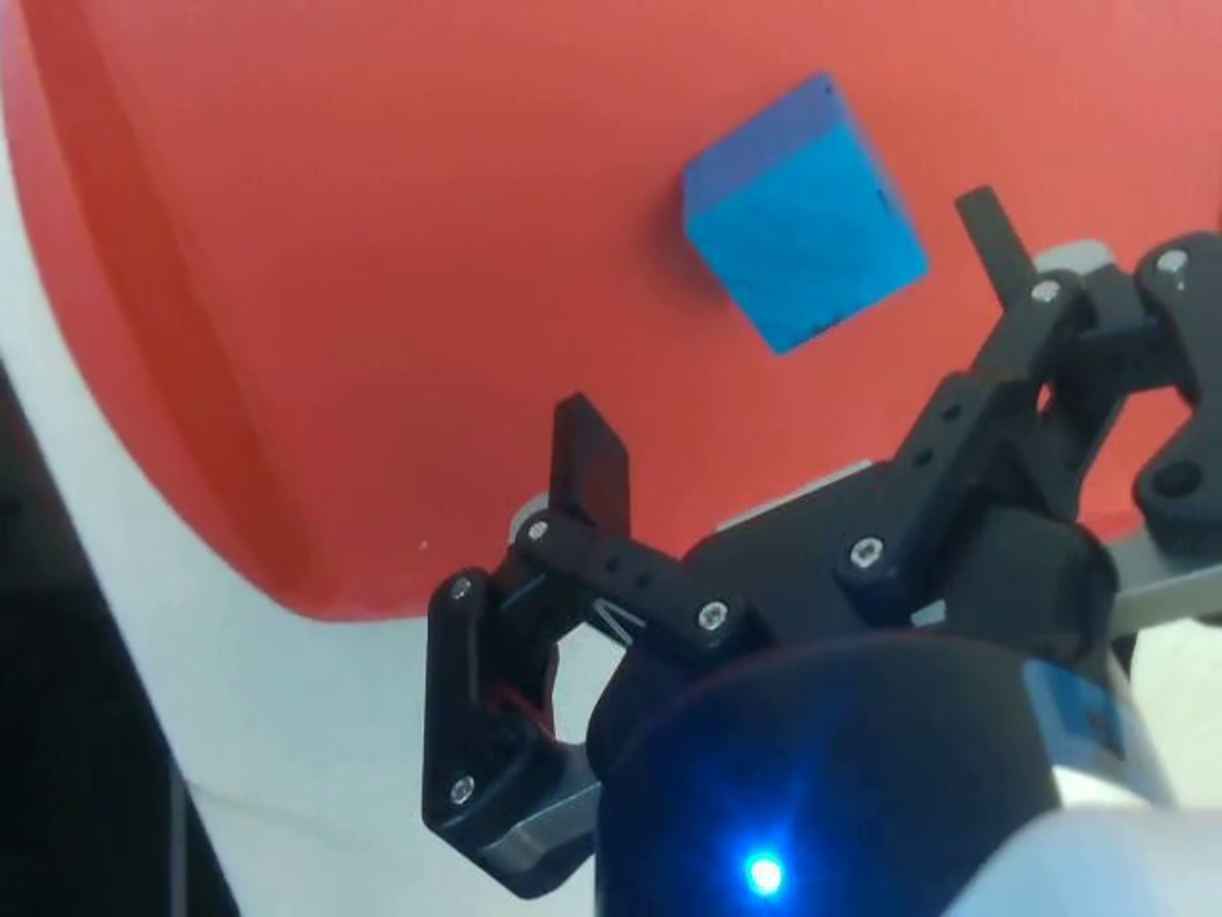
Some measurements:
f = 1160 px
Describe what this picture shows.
A black robot gripper with open fingers is held near a blue cube on a red tray-like surface, with a white surface around it.
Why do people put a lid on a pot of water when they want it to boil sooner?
The lid keeps heat and steam in, so the water warms up faster.
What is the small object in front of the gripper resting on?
It is resting on a red surface that looks like a tray.
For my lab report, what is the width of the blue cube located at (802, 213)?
About 0.052 m
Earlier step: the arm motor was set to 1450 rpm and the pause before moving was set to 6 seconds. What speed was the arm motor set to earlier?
The arm motor was set to 1450 rpm.
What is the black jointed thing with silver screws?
It is a robot gripper.
